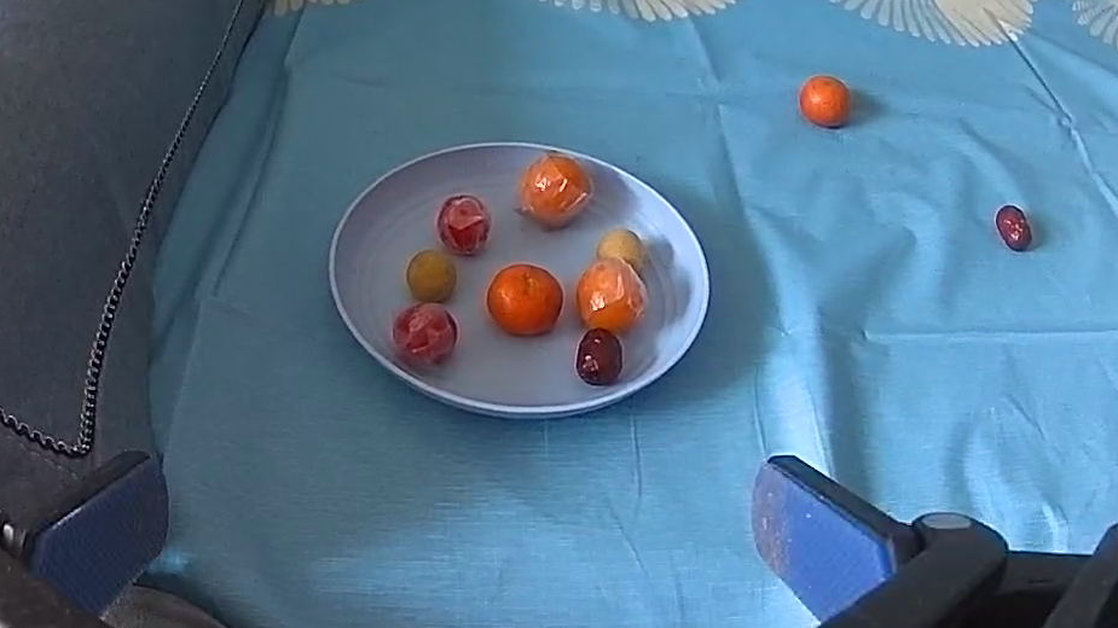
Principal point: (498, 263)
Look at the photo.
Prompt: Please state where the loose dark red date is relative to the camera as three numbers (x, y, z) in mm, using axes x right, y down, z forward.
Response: [358, -12, 515]

